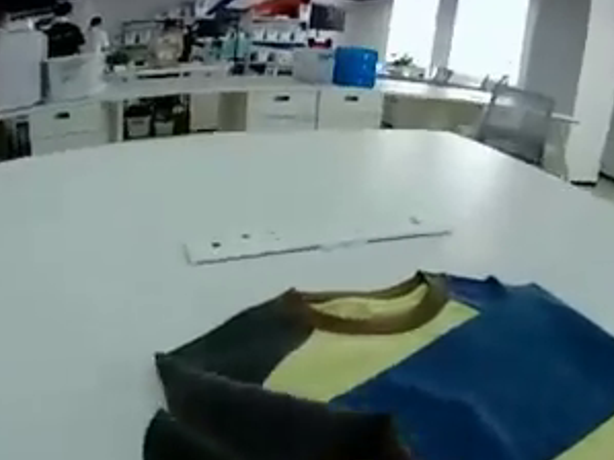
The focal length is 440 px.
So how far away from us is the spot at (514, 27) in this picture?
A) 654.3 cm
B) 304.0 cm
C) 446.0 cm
C
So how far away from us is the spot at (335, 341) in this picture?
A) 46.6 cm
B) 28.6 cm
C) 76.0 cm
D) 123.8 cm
B
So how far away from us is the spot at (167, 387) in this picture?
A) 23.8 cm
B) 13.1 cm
A
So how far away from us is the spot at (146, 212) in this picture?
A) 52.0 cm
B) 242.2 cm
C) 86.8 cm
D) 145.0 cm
A
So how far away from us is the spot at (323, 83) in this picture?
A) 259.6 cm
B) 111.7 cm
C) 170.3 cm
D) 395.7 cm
A
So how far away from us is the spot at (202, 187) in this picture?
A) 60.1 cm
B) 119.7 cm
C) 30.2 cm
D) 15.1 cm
A
